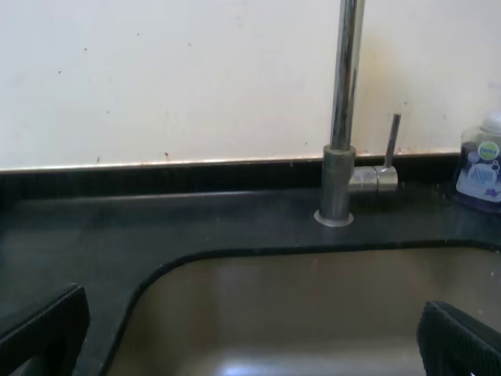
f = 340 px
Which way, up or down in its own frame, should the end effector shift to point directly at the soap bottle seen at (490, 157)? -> down
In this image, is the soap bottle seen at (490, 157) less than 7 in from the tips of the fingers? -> no
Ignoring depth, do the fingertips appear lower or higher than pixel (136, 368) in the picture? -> higher
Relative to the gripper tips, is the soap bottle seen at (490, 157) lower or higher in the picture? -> higher
